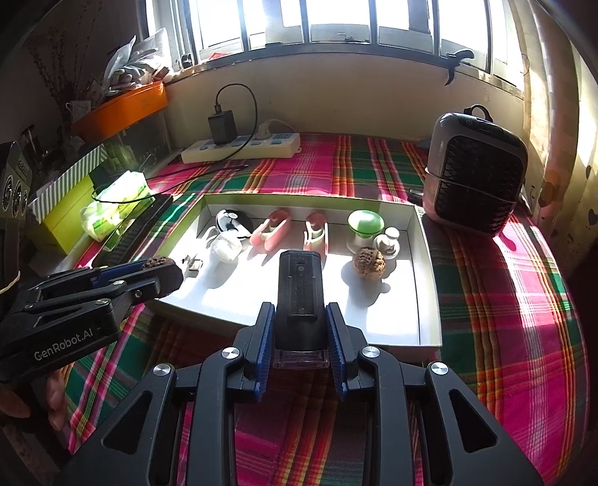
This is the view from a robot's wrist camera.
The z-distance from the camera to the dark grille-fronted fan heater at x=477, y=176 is 171 mm.
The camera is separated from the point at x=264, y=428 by 120 mm.
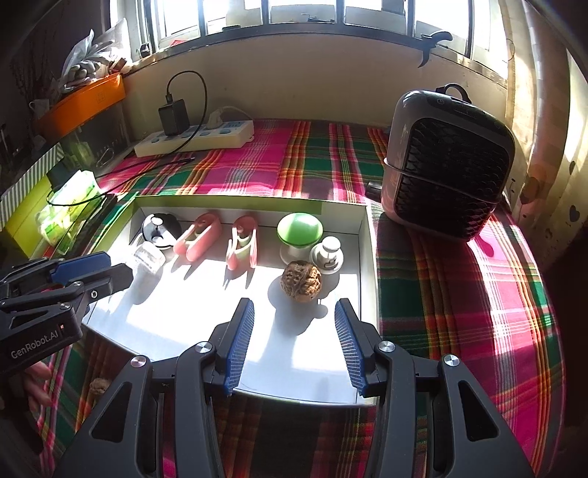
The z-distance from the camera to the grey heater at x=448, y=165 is 140 mm.
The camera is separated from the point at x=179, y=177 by 289 mm.
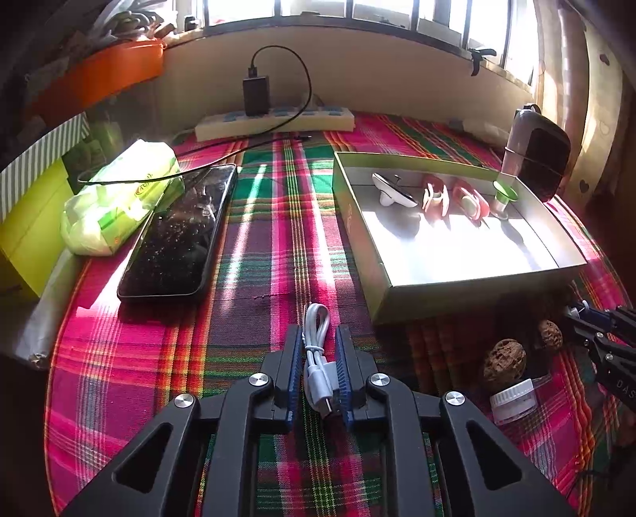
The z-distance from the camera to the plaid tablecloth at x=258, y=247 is 173 mm.
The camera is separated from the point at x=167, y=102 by 345 mm.
